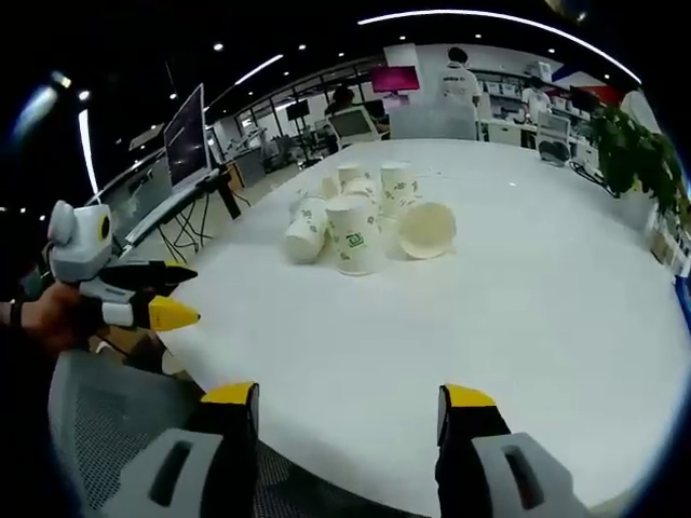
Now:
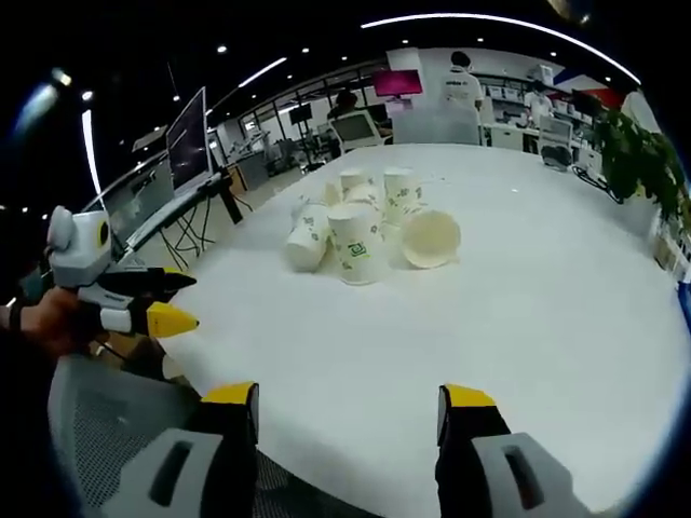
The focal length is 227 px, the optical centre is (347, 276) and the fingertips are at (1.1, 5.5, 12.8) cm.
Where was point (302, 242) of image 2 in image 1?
[301, 234]
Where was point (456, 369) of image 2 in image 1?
[453, 362]
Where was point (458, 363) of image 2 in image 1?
[455, 355]
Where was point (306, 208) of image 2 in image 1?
[304, 202]
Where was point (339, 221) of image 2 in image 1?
[337, 212]
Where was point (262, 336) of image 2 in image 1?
[262, 328]
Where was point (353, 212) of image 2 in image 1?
[351, 203]
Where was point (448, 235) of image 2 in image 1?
[444, 227]
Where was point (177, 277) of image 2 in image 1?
[178, 271]
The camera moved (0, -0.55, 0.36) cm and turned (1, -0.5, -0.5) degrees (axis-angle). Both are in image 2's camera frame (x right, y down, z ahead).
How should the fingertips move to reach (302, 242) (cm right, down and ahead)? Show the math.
Same point in image 1: (301, 234)
Lens distortion: small
Without the rotation = (301, 234) rotated by (-1, 0.5, 0.5) degrees = (304, 238)
Shift in y = 238 - 242 = -4 px, too small to triangulate
Estimated depth ~ 28.3 cm
Right of the camera = (x - centre x) * depth / focal length = (302 - 347) * 28.3 / 227 = -5.6 cm
Down from the camera = (y - centre y) * depth / focal length = (242 - 276) * 28.3 / 227 = -4.2 cm
From the fingertips = (right, down, depth) - fingertips = (-5.6, -4.2, 28.3) - (1.1, 5.5, 12.8) = (-6.7, -9.7, 15.5) cm
Between the fingers? no
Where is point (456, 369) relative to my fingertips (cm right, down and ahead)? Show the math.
Same point in image 1: (453, 362)
Lens distortion: too large to triangulate
Estimated depth ~ 16.1 cm
Right of the camera ~ 9.0 cm
Down from the camera ~ 7.7 cm
From the fingertips = (right, down, depth) - fingertips = (9.0, 7.7, 16.1) - (1.1, 5.5, 12.8) = (7.9, 2.2, 3.3) cm
Between the fingers? no
